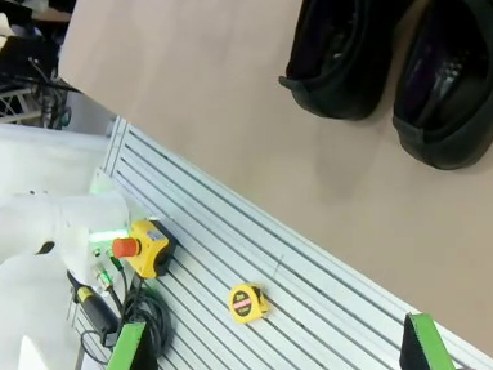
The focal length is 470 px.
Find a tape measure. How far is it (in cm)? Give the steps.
Pixel: (241, 301)
Endpoints: (240, 284), (254, 320)
Span in pixels = √((254 − 240)² + (320 − 284)²) = 39 px
True span ≈ 5.8 cm
Depth = focal length × true span ÷ span in pixels = 470 × 5.8 ÷ 39 = 69.9 cm
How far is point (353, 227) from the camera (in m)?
0.444
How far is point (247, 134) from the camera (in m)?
0.536
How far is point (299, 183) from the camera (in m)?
0.487
